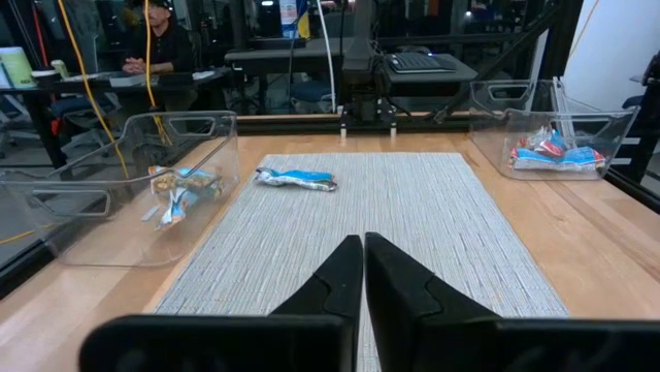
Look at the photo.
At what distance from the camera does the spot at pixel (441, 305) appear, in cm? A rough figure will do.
~6 cm
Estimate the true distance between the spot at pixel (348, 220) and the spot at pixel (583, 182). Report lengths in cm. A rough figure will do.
~36 cm
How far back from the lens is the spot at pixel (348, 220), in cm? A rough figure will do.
~42 cm
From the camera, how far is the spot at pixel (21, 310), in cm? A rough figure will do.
~30 cm
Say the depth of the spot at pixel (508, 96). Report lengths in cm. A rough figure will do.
~62 cm
